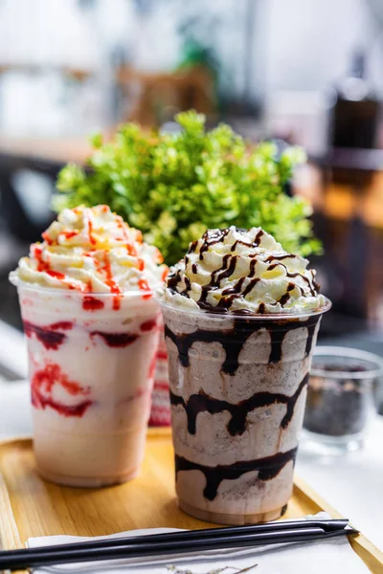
> check: width of the strawberry frappe in plastic cup near (x=91, y=345) < 10 cm?
Yes.
> longest dimension the strawberry frappe in plastic cup near (x=91, y=345)
Tell me briefly.
Around 16.9 cm long.
> Work out how long the green leafy plant is. Tell me briefly.
I make the green leafy plant about 17.5 cm.
